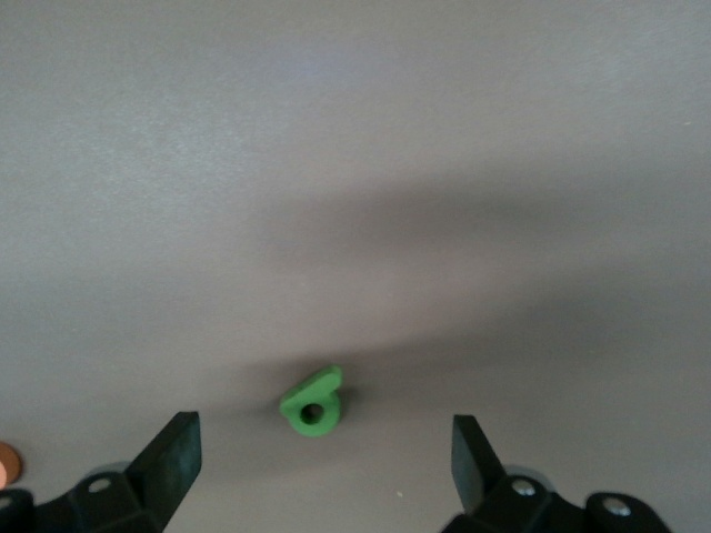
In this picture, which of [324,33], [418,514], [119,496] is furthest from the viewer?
[418,514]

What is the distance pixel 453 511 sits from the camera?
217mm

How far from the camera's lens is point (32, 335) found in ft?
0.648

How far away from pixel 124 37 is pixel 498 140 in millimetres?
158

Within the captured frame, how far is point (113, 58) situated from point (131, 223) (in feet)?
0.221

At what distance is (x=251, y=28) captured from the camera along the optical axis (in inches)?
6.73

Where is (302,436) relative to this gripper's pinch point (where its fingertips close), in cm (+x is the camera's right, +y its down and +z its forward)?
(-1.6, 2.2, 4.5)

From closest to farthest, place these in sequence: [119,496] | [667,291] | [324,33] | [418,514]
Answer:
[119,496] → [324,33] → [667,291] → [418,514]

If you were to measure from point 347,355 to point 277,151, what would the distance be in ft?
0.316

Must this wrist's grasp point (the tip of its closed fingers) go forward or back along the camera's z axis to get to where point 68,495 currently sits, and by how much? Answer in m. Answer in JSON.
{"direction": "back", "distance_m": 0.061}

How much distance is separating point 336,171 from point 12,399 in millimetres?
189

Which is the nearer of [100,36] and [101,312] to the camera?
[100,36]

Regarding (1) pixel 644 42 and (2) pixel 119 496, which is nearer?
(2) pixel 119 496

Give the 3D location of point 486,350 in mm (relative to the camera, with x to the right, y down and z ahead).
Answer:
(59, 38, 199)

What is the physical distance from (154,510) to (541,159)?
18.6cm

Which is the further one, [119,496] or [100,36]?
[100,36]

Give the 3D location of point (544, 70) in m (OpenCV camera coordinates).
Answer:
(0.076, -0.081, 0.174)

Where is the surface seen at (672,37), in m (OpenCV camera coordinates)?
(0.126, -0.093, 0.171)

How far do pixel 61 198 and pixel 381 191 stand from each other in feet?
0.455

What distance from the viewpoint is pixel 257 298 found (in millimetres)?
194

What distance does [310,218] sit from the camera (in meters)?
0.186

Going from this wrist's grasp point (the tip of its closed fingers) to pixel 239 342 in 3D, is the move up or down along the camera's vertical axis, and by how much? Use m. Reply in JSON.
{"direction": "up", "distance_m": 0.025}

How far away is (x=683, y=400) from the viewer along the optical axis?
204mm

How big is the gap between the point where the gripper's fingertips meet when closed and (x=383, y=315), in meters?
0.054

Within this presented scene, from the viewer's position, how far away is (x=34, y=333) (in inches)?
7.77

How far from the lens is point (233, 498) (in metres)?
0.216

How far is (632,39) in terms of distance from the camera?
6.75 inches
